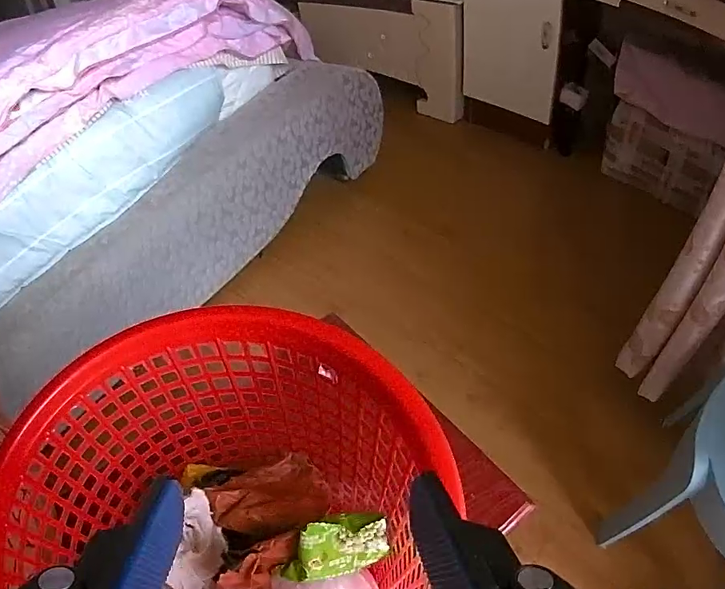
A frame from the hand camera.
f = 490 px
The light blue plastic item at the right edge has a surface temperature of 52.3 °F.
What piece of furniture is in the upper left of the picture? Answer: A bed
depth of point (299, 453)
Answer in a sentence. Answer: The range from the camera to point (299, 453) is 278 mm.
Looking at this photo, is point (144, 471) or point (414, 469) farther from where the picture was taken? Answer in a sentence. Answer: Between point (144, 471) and point (414, 469), the one lying at greater depth is point (144, 471).
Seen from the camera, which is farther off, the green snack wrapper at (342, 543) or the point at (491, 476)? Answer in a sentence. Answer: Of the pair the green snack wrapper at (342, 543) and the point at (491, 476), the one farther out is the point at (491, 476).
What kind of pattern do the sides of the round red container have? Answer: A grid of openings
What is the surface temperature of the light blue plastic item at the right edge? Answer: 52.3 °F
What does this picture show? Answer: A bedroom with a wooden-toned floor and a bed, seen from above a red plastic basket with crumpled rubbish in it, with gripper fingers at the bottom edge.
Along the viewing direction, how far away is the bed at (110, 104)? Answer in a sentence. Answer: The z-distance from the camera to the bed at (110, 104) is 736 mm.
